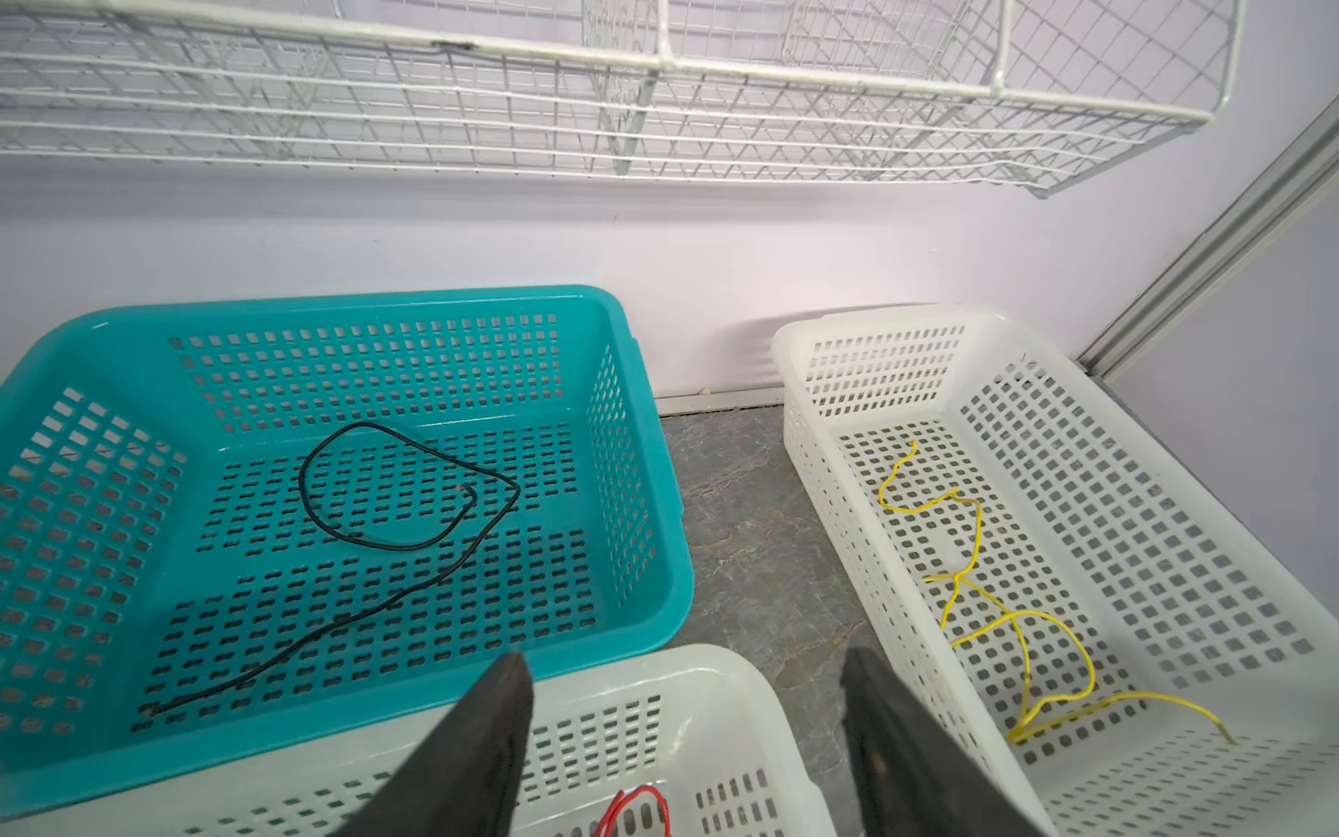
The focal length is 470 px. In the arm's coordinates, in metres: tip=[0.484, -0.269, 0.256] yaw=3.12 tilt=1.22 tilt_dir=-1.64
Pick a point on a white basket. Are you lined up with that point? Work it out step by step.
White basket: pixel (1113, 547)
Where the gripper would land if lowered vertically: (620, 805)
Offset right in the picture ≈ 0.372 m
Offset up in the picture ≈ 0.148 m
Picture right, in the arm's axes = (cos(yaw), sin(yaw)) = (cos(3.12), sin(3.12)) = (-1.000, 0.022)
Picture up, in the arm's axes = (-sin(yaw), cos(yaw)) = (-0.022, -1.000)
Move = offset right × picture right + offset up × picture up = 0.372 × (-1.000, 0.022) + 0.148 × (-0.022, -1.000) = (-0.375, -0.140) m
Goal = tip + move = (0.484, -0.269) + (-0.375, -0.140) = (0.109, -0.409) m
Distance to move = √((-0.375)² + (-0.140)²) = 0.400 m
Lined up (within 0.02 m)? 0.400 ≥ 0.02, so no
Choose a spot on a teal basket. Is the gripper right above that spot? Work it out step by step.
Teal basket: pixel (169, 568)
Where the gripper would land if lowered vertically: (620, 805)
Offset right in the picture ≈ -0.299 m
Offset up in the picture ≈ 0.118 m
Picture right, in the arm's axes = (cos(yaw), sin(yaw)) = (cos(3.12), sin(3.12)) = (-1.000, 0.022)
Picture up, in the arm's axes = (-sin(yaw), cos(yaw)) = (-0.022, -1.000)
Move = offset right × picture right + offset up × picture up = -0.299 × (-1.000, 0.022) + 0.118 × (-0.022, -1.000) = (0.296, -0.125) m
Goal = tip + move = (0.484, -0.269) + (0.296, -0.125) = (0.780, -0.394) m
Distance to move = √(0.296² + (-0.125)²) = 0.321 m
Lined up (within 0.02 m)? 0.321 ≥ 0.02, so no
